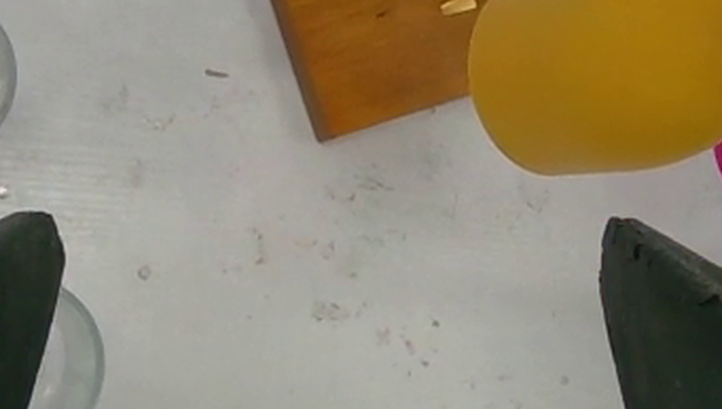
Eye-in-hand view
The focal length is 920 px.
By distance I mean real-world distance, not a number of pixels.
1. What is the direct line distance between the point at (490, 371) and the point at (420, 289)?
about 6.5 centimetres
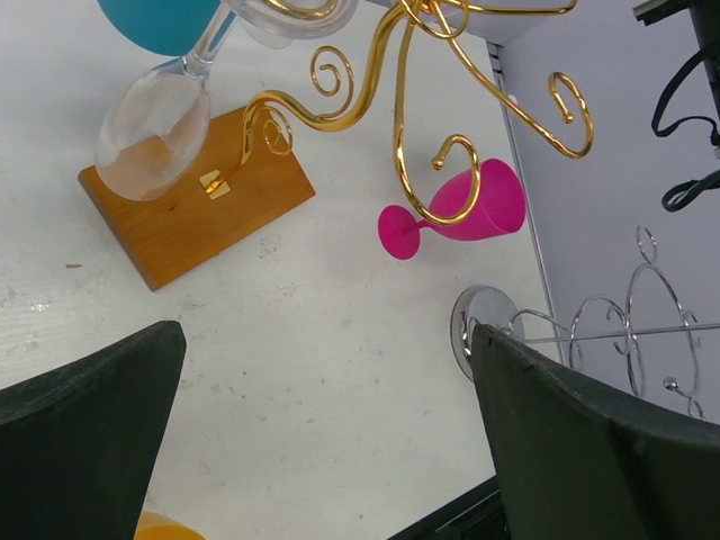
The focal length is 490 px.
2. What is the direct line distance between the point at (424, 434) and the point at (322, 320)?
about 20.7 centimetres
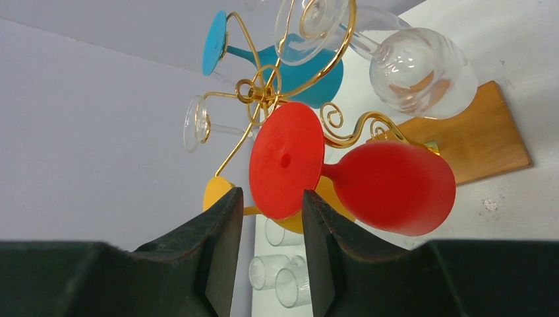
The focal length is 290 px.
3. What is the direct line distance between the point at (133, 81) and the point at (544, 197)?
about 79.5 centimetres
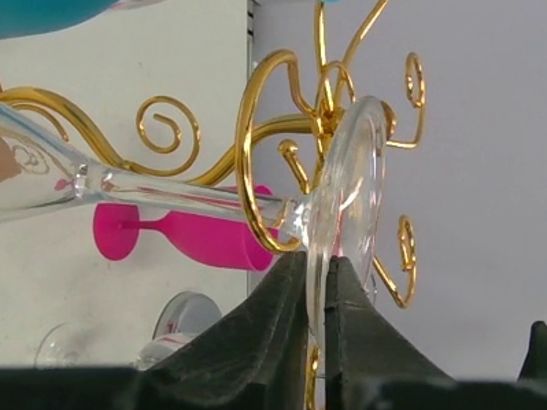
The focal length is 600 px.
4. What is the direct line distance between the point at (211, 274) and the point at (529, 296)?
about 47.8 centimetres
